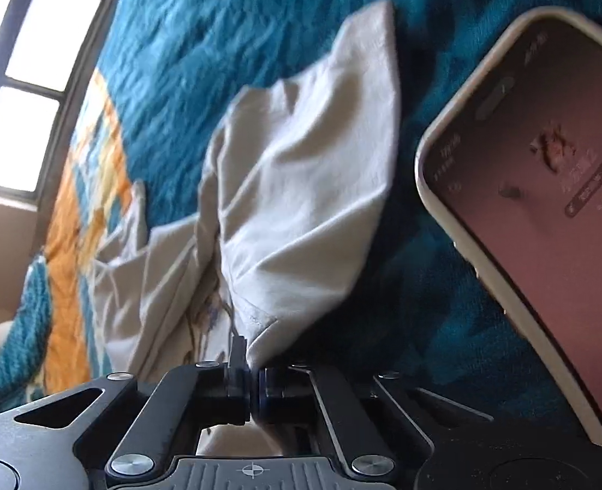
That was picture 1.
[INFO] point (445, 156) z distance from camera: 11.8cm
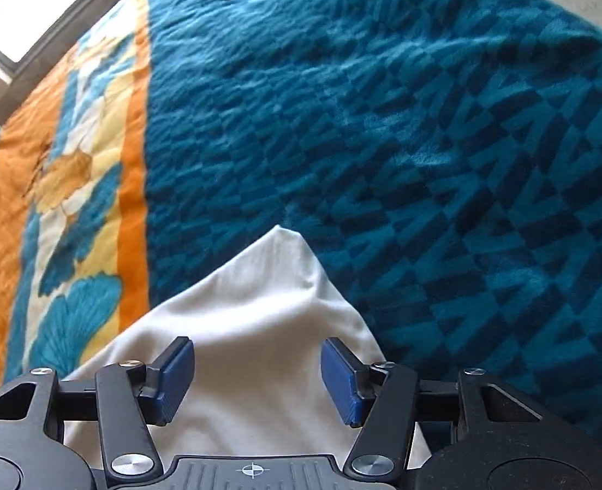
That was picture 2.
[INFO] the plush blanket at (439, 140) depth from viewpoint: 25.6cm
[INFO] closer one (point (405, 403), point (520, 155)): point (405, 403)
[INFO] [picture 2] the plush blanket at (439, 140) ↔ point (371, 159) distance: 5.0cm
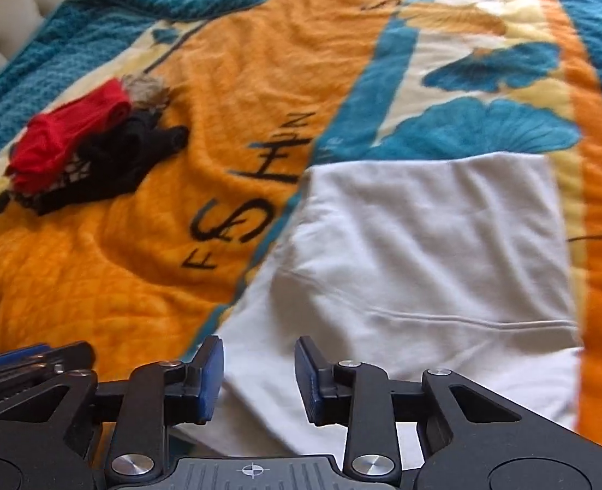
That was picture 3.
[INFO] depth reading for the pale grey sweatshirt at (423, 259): 27.3cm
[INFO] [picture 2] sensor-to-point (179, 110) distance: 47.3cm
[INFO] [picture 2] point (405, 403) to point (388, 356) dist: 13.8cm
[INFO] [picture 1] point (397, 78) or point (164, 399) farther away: point (397, 78)
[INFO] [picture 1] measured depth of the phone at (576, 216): 8.8cm
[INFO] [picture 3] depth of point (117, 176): 50.2cm
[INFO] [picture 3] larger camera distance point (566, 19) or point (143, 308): point (566, 19)
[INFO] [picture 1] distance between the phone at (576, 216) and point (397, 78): 9.4cm
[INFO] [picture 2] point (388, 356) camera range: 21.2cm
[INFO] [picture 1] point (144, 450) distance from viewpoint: 5.7cm
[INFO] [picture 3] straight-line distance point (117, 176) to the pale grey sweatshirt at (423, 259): 41.5cm
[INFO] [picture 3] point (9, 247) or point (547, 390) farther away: point (9, 247)
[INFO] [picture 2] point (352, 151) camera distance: 29.1cm
